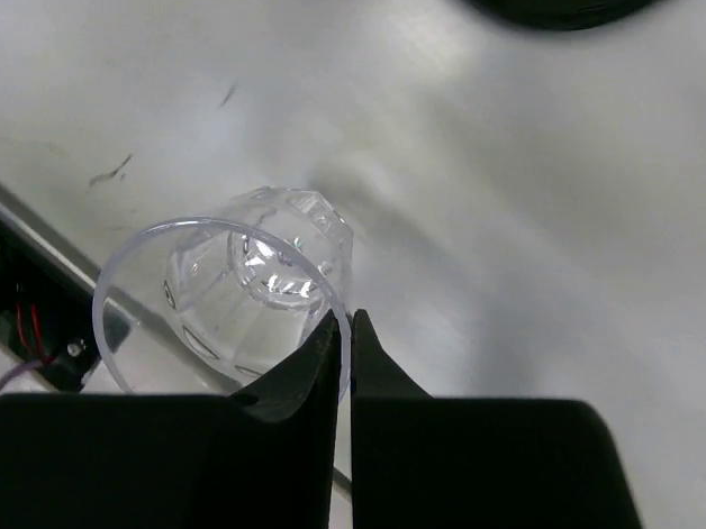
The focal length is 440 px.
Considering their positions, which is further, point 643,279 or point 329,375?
point 643,279

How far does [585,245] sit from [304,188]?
0.538 feet

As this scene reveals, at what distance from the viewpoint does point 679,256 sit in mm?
231

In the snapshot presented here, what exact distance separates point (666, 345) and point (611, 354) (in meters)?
0.03

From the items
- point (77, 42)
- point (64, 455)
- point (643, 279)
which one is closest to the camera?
point (64, 455)

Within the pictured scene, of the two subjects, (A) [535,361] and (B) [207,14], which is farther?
(A) [535,361]

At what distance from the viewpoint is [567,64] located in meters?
0.21

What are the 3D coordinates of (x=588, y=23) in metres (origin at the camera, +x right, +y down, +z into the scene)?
(0.104, -0.106, 0.189)

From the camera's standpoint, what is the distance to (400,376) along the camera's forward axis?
8.8cm

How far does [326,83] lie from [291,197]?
0.223 feet

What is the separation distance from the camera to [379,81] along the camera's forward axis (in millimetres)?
235

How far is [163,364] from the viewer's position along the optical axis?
0.34m

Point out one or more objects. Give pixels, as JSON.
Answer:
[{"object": "clear glass cup", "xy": [237, 293]}]

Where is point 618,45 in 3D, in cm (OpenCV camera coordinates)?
(12.6, -10.4, 20.3)

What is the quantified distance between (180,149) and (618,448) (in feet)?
1.12

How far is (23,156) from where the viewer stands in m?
0.31

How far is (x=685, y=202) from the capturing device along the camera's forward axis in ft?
0.72

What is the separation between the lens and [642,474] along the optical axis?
28.5 centimetres
